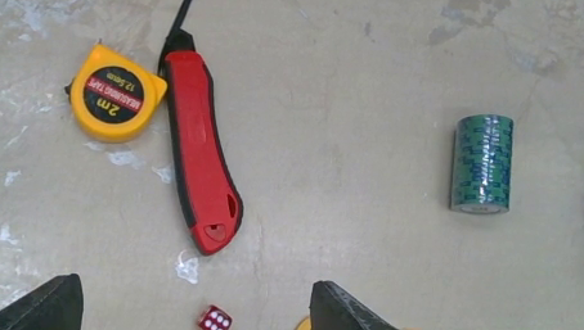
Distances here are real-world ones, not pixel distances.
The vector from the spot at (457, 50) to the spot at (151, 107) has a length of 25.9 centimetres.
The vector from the spot at (212, 191) to the spot at (336, 159) has a length of 10.4 centimetres.
The vector from the spot at (314, 181) to the spot at (125, 31) has a length of 17.5 centimetres.
